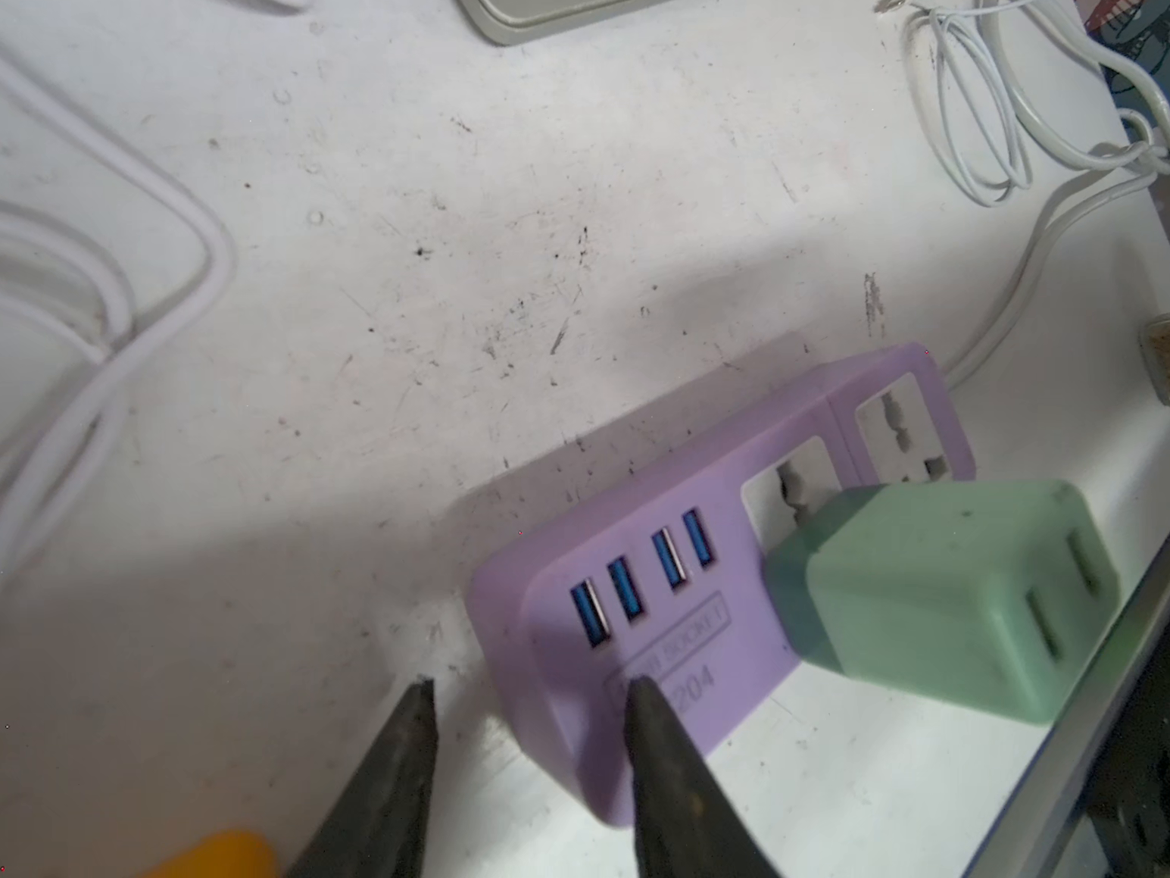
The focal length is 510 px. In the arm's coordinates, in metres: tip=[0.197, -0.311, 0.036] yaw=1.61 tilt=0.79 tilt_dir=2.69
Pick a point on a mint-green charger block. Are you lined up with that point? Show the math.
Mint-green charger block: at (945, 592)
Where the gripper would land if it went straight down: (521, 700)
Error right in the picture ≈ 0.059 m
Error up in the picture ≈ 0.019 m
Picture right, in the arm's axes = (cos(yaw), sin(yaw)) = (cos(1.61), sin(1.61)) = (-0.039, 0.999)
Picture up, in the arm's axes = (-sin(yaw), cos(yaw)) = (-0.999, -0.039)
Move = error right × picture right + error up × picture up = 0.059 × (-0.039, 0.999) + 0.019 × (-0.999, -0.039) = (-0.021, 0.058) m
Target = tip + move = (0.197, -0.311) + (-0.021, 0.058) = (0.176, -0.253) m
Distance to move = √((-0.021)² + 0.058²) = 0.062 m
Lined up (within 0.02 m)? 0.062 ≥ 0.02, so no
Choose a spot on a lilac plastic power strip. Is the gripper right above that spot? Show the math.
Lilac plastic power strip: at (622, 595)
Where the gripper would land if it went straight down: (521, 700)
Error right in the picture ≈ 0.021 m
Error up in the picture ≈ 0.016 m
Picture right, in the arm's axes = (cos(yaw), sin(yaw)) = (cos(1.61), sin(1.61)) = (-0.039, 0.999)
Picture up, in the arm's axes = (-sin(yaw), cos(yaw)) = (-0.999, -0.039)
Move = error right × picture right + error up × picture up = 0.021 × (-0.039, 0.999) + 0.016 × (-0.999, -0.039) = (-0.017, 0.020) m
Target = tip + move = (0.197, -0.311) + (-0.017, 0.020) = (0.180, -0.291) m
Distance to move = √((-0.017)² + 0.020²) = 0.026 m
Lined up (within 0.02 m)? 0.026 ≥ 0.02, so no
